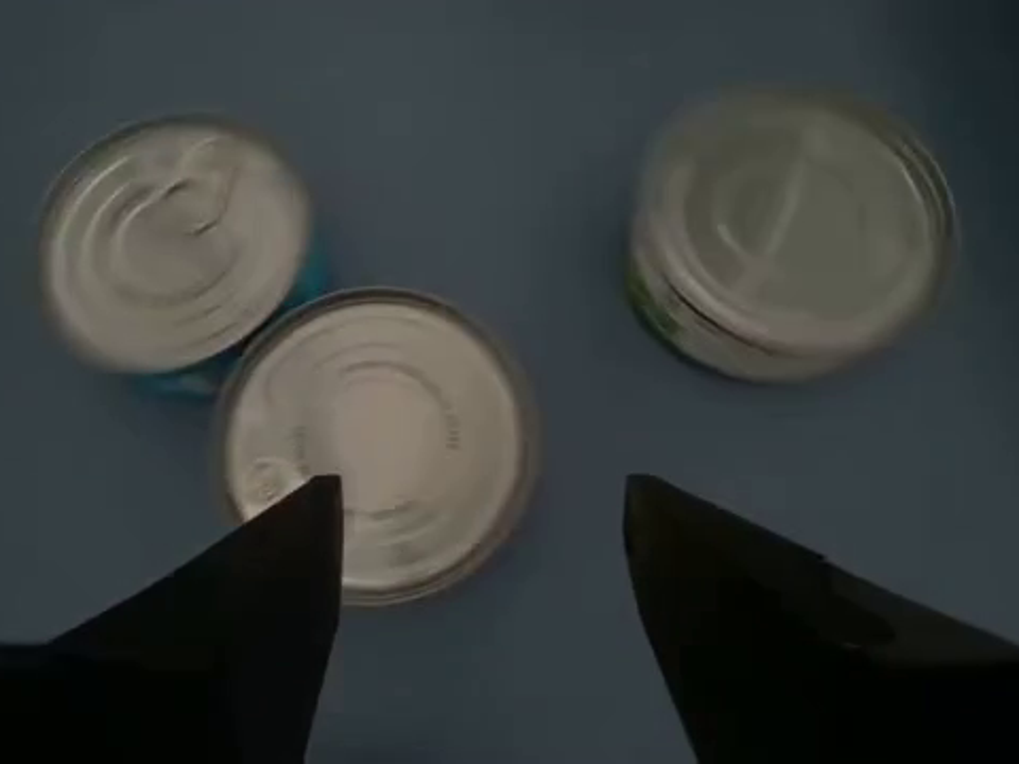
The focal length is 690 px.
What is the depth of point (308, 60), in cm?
26.1
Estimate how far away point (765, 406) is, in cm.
21.1
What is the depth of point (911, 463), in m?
0.203
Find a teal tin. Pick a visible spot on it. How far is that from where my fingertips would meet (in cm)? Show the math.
Where the fingertips would meet: at (485, 504), depth ≈ 10.9 cm
Teal tin: at (179, 240), depth ≈ 20.8 cm
Ahead = object depth - fingertip depth = 20.8 - 10.9 = 9.9 cm
Right of the fingertips ≈ -8.3 cm
Down from the fingertips ≈ -6.2 cm
Distance = sqrt(ahead^2 + right^2 + down^2) = sqrt(9.9^2 + (-8.3)^2 + (-6.2)^2) = 14.3 cm
